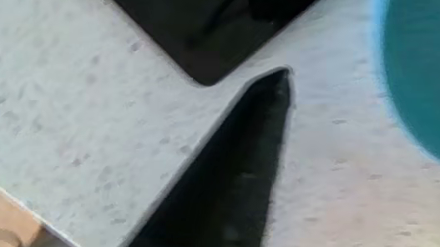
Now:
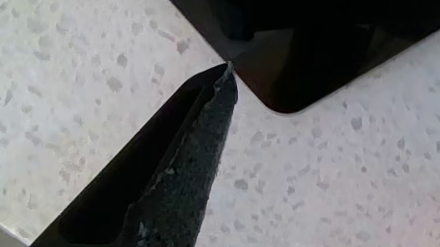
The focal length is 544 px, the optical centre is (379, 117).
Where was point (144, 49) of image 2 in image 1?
[110, 52]
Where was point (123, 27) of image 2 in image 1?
[94, 38]
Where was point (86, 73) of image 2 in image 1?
[72, 72]
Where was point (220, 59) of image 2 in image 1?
[165, 53]
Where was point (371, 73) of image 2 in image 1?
[263, 56]
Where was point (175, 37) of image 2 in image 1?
[130, 41]
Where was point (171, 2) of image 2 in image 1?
[123, 15]
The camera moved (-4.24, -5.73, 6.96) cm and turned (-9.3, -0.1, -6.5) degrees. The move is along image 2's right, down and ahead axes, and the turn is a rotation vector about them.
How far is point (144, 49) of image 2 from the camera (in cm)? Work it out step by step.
Same point in image 1: (110, 52)
Lens distortion: small
Corrected for the turn = (110, 52) rotated by (9.3, 0.1, 6.5) degrees = (115, -72)
Parallax in y = -72 - 49 = -121 px
Pixels from centre = -72 - 117 = -189 px
Depth = (focal length × move down - pixels from centre × move ahead) / parallax = (544 × (-5.73) - (-189) × 6.96) / (-121) = (-3117.12 - (-1315.44)) / (-121) = -1801.68 / (-121) = 14.9 cm
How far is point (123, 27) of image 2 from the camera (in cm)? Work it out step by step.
Same point in image 1: (94, 38)
Lens distortion: small
Corrected for the turn = (94, 38) rotated by (9.3, 0.1, 6.5) degrees = (99, -89)
Parallax in y = -89 - 27 = -116 px
Pixels from centre = -89 - 117 = -206 px
Depth = (focal length × move down - pixels from centre × move ahead) / parallax = (544 × (-5.73) - (-206) × 6.96) / (-116) = (-3117.12 - (-1433.76)) / (-116) = -1683.36 / (-116) = 14.5 cm
